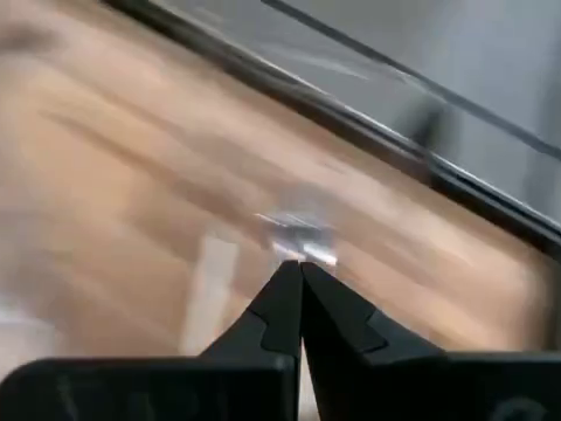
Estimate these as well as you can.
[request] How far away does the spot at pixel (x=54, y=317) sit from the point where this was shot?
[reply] 25 cm
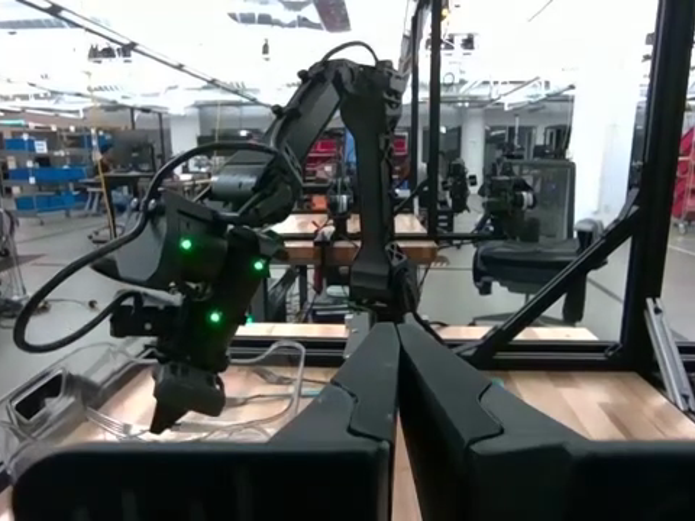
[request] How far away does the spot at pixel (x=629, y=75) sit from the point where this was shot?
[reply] 435 cm
